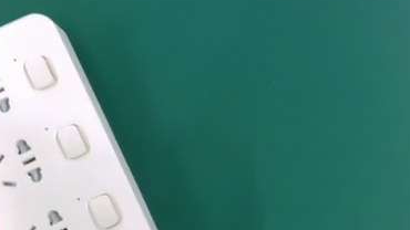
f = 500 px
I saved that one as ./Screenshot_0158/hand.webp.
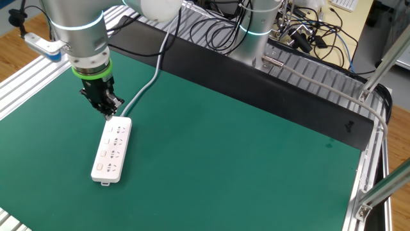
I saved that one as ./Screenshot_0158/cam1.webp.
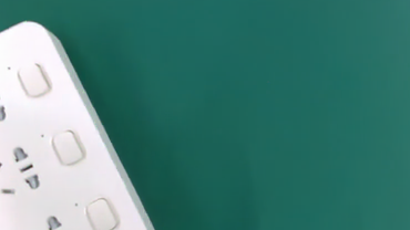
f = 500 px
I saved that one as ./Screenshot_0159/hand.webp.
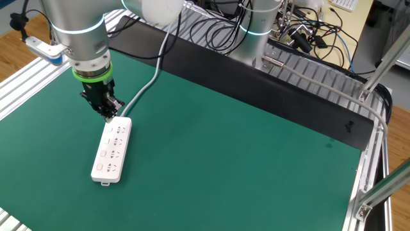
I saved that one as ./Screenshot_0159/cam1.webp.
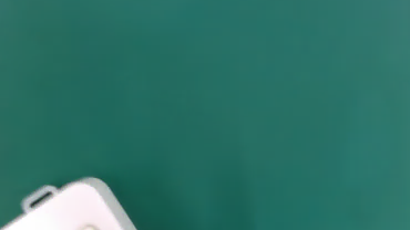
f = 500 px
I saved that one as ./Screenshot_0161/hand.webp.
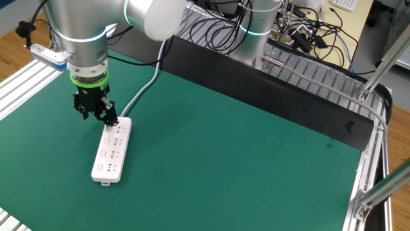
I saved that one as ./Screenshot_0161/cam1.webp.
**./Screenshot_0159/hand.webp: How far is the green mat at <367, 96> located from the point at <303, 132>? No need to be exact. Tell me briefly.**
The 3D distance between the green mat at <367, 96> and the point at <303, 132> comes to 4 centimetres.

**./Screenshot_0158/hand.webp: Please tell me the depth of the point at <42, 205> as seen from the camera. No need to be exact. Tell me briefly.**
Relative to the camera, the point at <42, 205> sits at a depth of 27 centimetres.

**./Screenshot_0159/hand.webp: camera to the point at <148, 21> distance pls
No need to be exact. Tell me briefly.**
The camera sees the point at <148, 21> at a depth of 26 centimetres.

